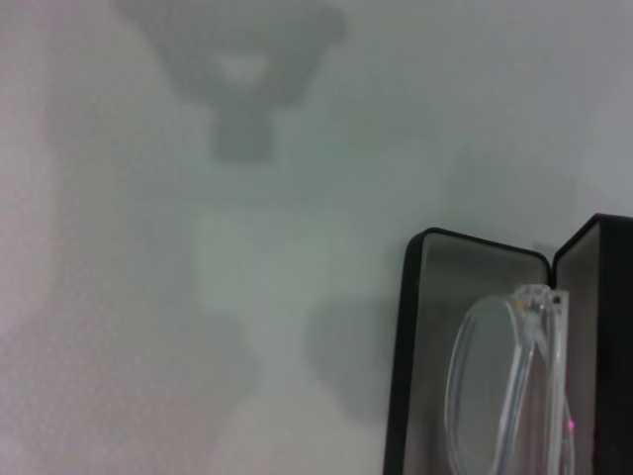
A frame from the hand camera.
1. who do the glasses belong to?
i can't tell who owns them from the photo.
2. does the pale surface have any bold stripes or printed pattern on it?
no, it's mostly plain, with just soft blurry shadows or reflections and a faint speckle.
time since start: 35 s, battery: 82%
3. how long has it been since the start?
35 s
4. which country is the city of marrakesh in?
marrakesh is in morocco.
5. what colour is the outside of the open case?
the outside of the case is black.
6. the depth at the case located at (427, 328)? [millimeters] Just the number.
272
